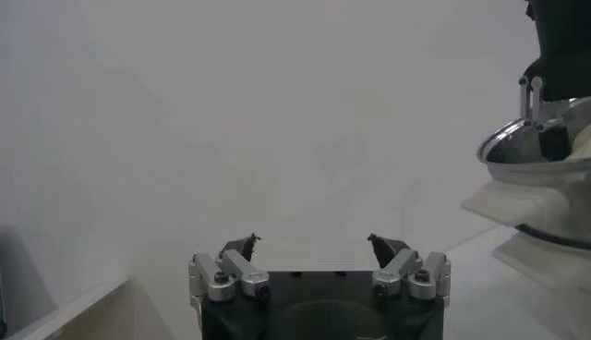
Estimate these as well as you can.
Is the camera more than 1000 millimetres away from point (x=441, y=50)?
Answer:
No.
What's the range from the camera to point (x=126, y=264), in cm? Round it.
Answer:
63 centimetres.
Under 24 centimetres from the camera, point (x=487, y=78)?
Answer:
No.
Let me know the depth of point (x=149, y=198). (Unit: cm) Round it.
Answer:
About 61 centimetres from the camera.
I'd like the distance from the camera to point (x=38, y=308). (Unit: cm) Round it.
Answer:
It's about 65 centimetres away.
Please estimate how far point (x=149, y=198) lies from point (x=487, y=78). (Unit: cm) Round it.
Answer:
69 centimetres or so.
